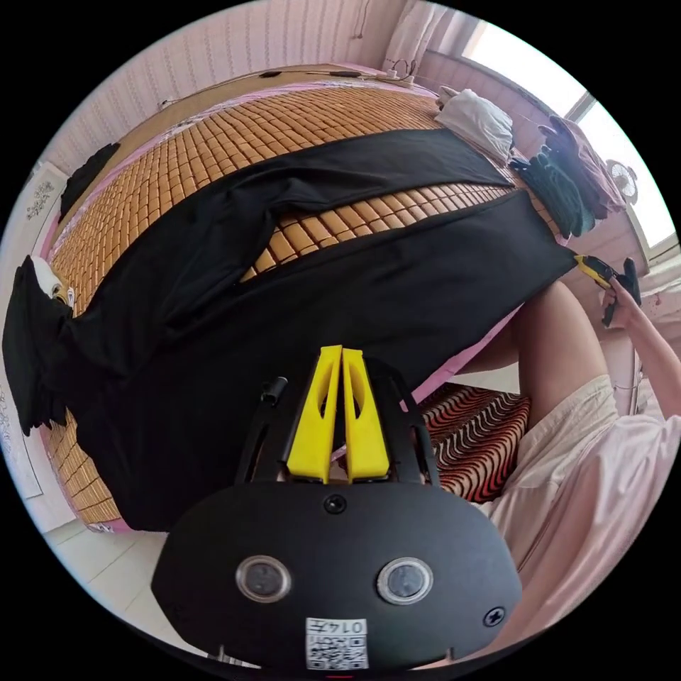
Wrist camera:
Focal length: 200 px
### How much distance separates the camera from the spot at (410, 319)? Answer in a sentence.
The spot at (410, 319) is at a depth of 19.8 cm.

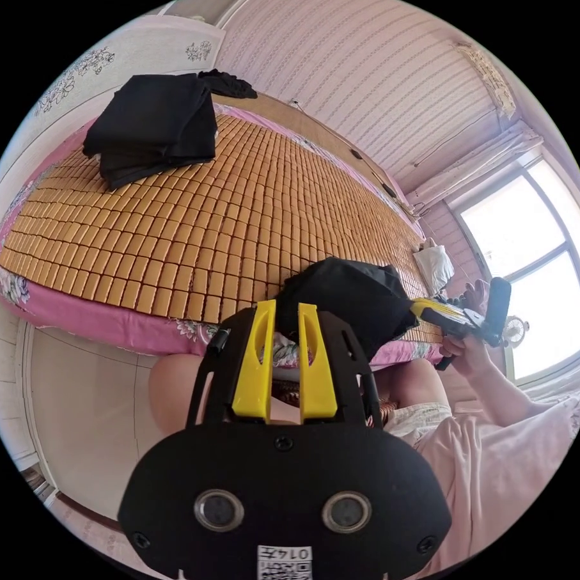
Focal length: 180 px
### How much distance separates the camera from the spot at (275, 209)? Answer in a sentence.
The spot at (275, 209) is at a depth of 39.3 cm.

